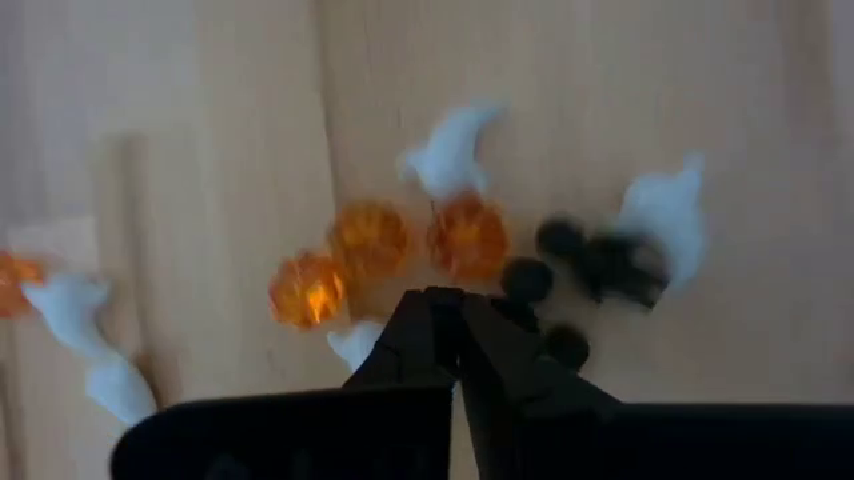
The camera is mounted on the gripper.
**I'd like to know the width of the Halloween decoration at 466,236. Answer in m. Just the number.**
0.023

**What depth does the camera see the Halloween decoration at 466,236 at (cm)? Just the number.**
11.8

